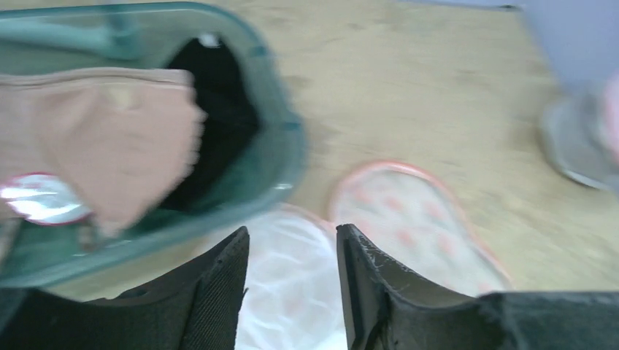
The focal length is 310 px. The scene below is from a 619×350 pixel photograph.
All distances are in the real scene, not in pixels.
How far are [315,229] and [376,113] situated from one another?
0.675 ft

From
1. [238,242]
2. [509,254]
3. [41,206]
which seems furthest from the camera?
[509,254]

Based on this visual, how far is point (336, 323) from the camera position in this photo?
332 mm

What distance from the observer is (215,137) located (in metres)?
0.316

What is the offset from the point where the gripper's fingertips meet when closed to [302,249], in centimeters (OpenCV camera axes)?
(-0.5, 5.5, 20.1)

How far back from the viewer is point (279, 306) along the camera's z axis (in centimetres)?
32.4

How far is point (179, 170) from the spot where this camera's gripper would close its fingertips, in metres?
0.185

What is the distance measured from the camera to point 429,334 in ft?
0.158

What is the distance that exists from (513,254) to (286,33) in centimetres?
45.2

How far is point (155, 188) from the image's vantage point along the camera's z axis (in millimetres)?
284

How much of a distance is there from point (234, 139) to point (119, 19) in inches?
7.00

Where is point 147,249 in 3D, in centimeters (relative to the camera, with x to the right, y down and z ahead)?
(-12.8, 5.4, 23.9)

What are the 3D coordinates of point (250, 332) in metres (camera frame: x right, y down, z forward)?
(-0.063, 0.153, 0.308)

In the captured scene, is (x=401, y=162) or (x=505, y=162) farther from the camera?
(x=505, y=162)

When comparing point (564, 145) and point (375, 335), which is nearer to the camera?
point (375, 335)

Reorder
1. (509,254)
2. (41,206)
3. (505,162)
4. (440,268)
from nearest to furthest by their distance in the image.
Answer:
(41,206), (440,268), (509,254), (505,162)

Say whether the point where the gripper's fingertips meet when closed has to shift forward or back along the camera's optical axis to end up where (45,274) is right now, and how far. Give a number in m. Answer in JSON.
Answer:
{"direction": "forward", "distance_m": 0.066}

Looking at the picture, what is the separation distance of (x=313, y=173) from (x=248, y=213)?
0.457 feet

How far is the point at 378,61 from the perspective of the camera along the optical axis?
1.634ft

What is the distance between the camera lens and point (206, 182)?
0.304 meters

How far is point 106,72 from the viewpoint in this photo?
0.282 metres

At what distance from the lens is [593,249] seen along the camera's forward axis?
18.37 inches

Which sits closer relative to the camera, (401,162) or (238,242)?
(238,242)

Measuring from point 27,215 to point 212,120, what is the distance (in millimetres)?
173

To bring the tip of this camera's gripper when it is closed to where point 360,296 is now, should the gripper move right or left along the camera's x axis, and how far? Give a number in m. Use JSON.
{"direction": "right", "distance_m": 0.021}

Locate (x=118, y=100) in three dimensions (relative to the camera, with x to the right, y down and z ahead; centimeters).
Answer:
(-18.0, -7.1, 28.5)

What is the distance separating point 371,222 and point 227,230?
0.173m
